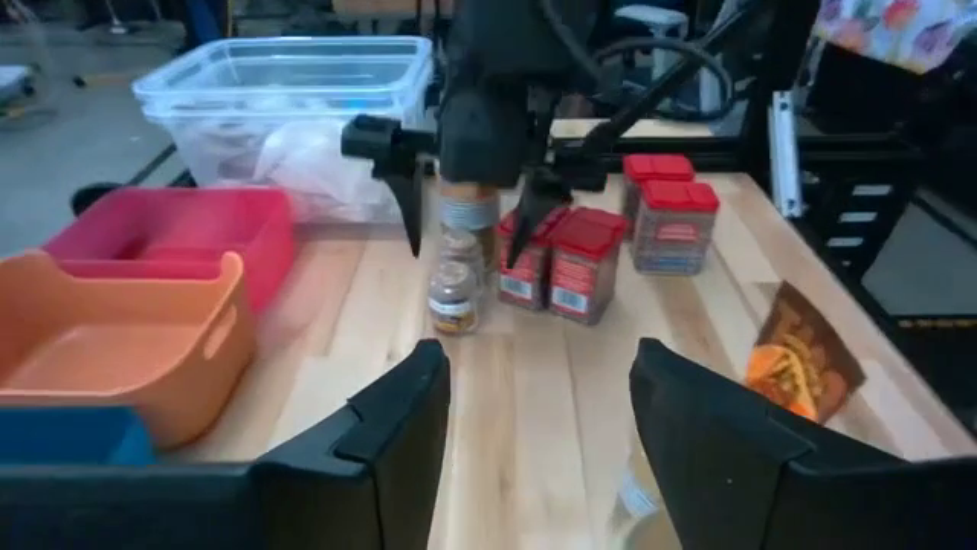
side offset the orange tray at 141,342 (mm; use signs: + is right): -313
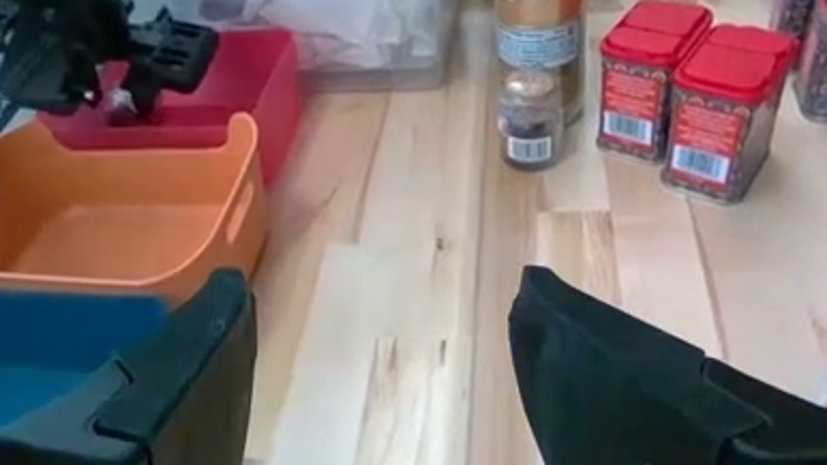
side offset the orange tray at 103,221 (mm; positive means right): -170
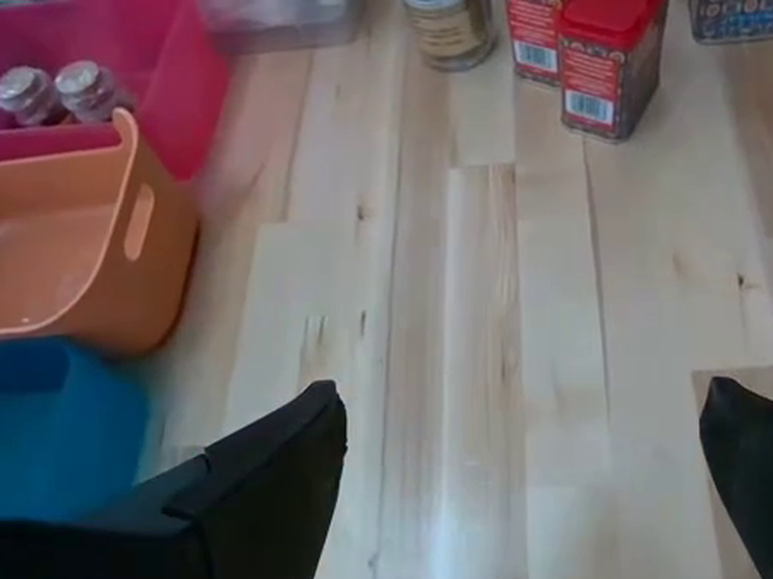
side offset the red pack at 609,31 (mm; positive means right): 61
